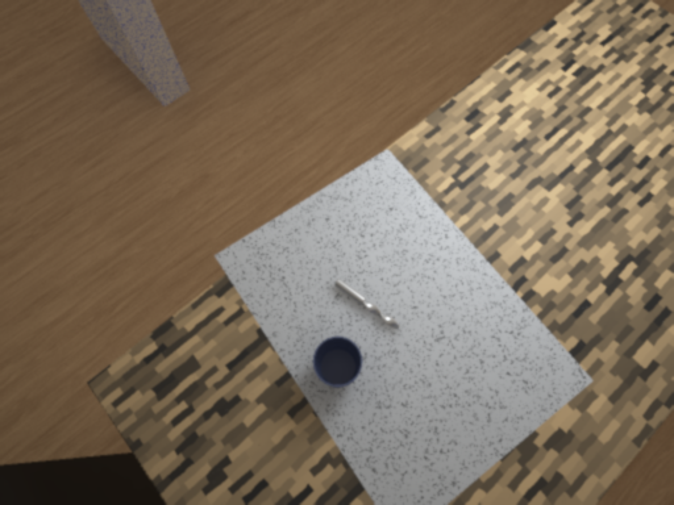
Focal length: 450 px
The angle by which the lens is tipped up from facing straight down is 22 degrees.
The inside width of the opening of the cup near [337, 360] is 5.6 cm.
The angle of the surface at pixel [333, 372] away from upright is 89 degrees.
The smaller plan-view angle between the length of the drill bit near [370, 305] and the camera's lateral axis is 38 degrees.
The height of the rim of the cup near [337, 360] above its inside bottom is 5.2 cm.
